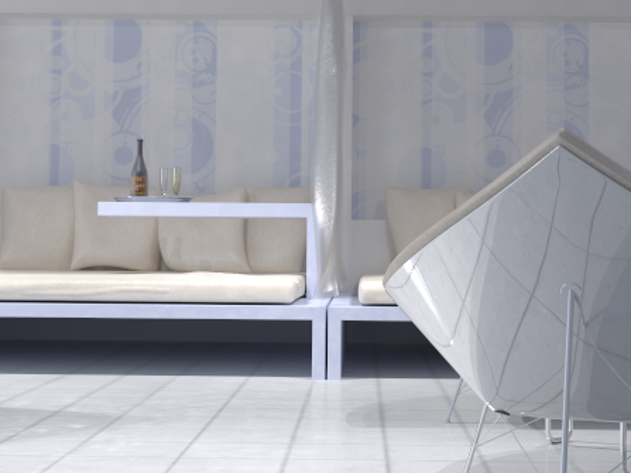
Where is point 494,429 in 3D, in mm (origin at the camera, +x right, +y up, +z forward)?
(538, -579, 3766)

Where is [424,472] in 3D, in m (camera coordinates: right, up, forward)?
(0.26, -0.57, 3.05)

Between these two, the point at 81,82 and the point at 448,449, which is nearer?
the point at 448,449

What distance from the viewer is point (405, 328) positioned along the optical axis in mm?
7150

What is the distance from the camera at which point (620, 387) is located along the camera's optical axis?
94.2 inches

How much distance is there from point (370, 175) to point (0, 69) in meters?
2.29

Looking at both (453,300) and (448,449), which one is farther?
(448,449)

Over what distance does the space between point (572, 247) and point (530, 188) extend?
0.14 meters

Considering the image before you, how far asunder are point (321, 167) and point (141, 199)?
1.20 metres

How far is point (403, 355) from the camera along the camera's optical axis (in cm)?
637

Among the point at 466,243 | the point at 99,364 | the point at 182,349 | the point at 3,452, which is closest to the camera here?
the point at 466,243

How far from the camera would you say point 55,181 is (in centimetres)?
744

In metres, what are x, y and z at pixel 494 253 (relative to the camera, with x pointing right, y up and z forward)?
(0.34, -0.03, 2.33)

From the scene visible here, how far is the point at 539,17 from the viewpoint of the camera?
283 inches

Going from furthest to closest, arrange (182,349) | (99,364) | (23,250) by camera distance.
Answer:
(23,250), (182,349), (99,364)

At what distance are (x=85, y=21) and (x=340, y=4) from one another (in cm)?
242

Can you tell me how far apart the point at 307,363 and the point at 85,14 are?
2697 mm

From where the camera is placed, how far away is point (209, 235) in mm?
6979

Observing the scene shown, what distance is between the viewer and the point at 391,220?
7.08 meters

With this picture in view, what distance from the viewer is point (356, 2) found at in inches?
283

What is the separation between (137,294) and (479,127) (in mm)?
2870

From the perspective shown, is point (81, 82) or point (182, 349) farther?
point (81, 82)

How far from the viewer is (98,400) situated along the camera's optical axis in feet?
14.5
